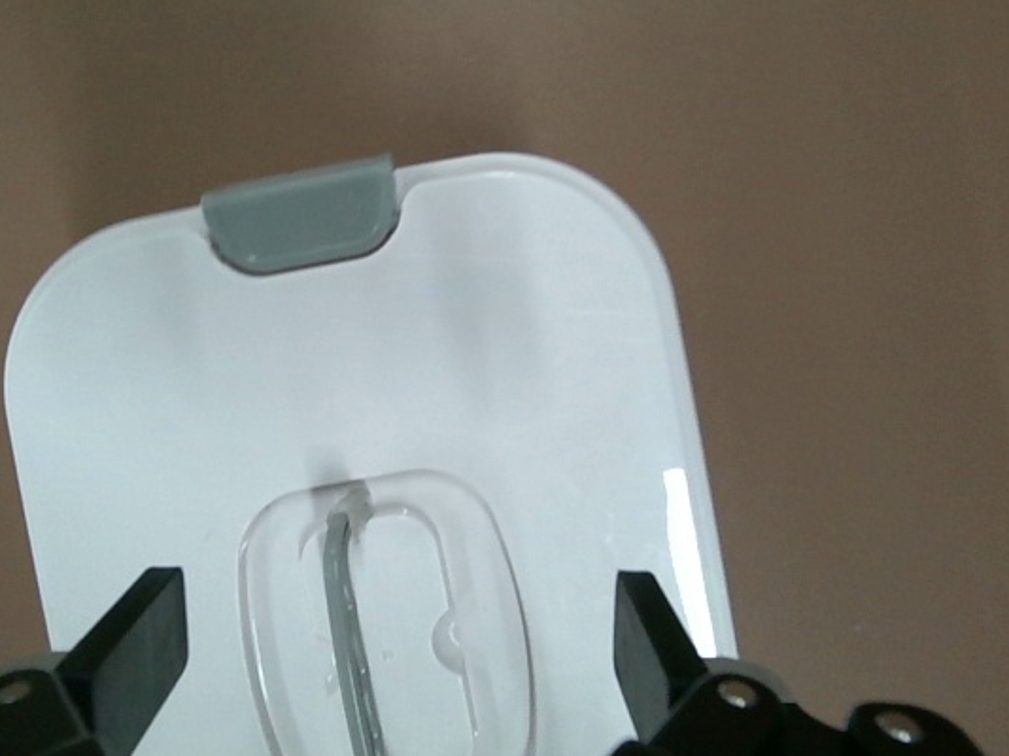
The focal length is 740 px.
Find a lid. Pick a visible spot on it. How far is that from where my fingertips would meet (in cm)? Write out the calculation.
Where the fingertips would meet: at (400, 610), depth ≈ 16.4 cm
Lid: at (399, 433), depth ≈ 24.6 cm
Forward = object depth − fingertip depth = 24.6 − 16.4 = 8.2 cm
Right of the fingertips ≈ -0.5 cm
Down from the fingertips ≈ -2.9 cm
Straight-line distance = √(forward² + right² + down²) = √(8.2² + (-0.5)² + (-2.9)²) = 8.7 cm
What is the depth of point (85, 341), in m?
0.246
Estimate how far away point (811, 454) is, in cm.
40.0
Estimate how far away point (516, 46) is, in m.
0.395
